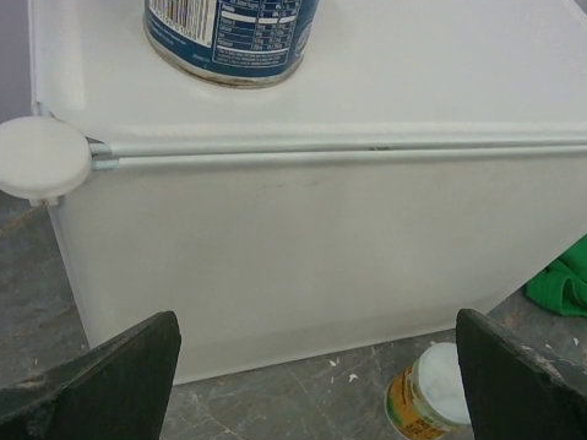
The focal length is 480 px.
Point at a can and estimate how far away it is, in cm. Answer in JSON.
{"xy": [232, 25], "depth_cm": 20.8}
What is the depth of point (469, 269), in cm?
40.8
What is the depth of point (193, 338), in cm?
36.1
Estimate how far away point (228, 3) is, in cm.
20.0
